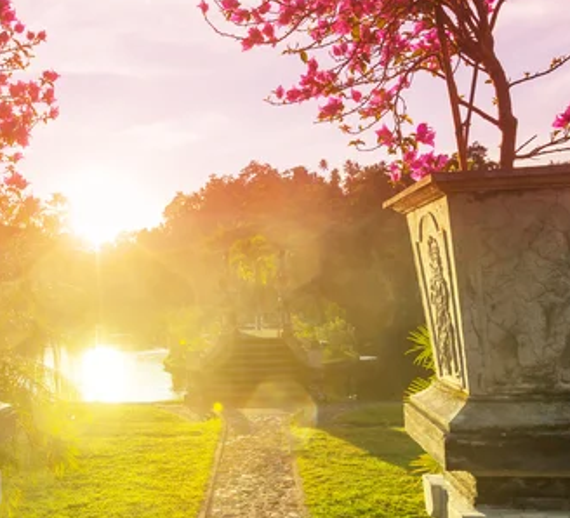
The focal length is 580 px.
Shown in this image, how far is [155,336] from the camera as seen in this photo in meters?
39.0

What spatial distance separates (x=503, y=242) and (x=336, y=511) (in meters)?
6.07

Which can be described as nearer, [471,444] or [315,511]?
[471,444]

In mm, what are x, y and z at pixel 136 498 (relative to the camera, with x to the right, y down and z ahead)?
(-2114, 3403, 7890)

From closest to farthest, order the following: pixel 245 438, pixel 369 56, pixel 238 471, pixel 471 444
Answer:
1. pixel 471 444
2. pixel 369 56
3. pixel 238 471
4. pixel 245 438

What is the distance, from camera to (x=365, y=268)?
27.9 m

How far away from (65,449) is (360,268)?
22.8 meters

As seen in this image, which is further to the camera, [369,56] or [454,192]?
[369,56]

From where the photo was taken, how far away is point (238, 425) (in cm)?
1308

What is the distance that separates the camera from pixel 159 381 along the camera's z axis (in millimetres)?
20756

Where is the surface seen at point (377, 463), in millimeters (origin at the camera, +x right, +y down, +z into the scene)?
(1544, 3448, 9669)

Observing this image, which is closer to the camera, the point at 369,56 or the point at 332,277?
the point at 369,56

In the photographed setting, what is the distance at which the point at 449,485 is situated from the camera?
8.60ft

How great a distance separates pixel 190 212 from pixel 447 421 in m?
41.2

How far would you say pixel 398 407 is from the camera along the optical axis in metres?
14.7

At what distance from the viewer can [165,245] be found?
51891 mm

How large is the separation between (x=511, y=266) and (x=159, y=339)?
36.5m

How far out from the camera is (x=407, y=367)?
68.9 ft

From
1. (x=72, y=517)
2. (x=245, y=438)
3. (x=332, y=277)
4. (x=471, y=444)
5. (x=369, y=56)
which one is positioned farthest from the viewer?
(x=332, y=277)

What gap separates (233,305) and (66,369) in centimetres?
710

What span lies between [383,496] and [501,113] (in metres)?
6.61

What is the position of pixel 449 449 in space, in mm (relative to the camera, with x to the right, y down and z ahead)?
(610, 718, 2181)

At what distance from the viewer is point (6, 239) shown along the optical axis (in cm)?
281
